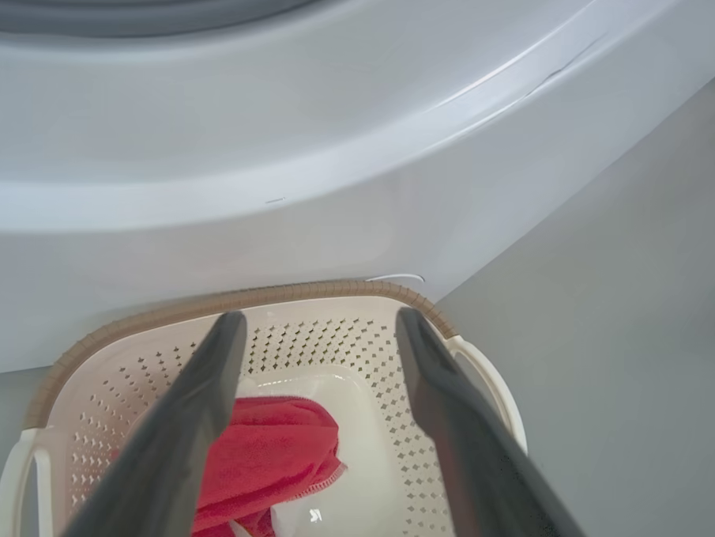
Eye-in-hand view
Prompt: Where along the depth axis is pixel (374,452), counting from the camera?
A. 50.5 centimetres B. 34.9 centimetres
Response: B.

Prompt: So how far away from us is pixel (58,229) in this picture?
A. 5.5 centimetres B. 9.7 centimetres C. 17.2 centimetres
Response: C.

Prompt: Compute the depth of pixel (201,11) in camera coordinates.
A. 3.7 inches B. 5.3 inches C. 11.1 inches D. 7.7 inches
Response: B.

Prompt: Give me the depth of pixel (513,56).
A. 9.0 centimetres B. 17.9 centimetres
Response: B.

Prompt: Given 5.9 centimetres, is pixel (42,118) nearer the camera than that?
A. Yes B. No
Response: B.

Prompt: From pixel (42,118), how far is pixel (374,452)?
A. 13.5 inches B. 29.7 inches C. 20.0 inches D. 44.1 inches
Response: A.

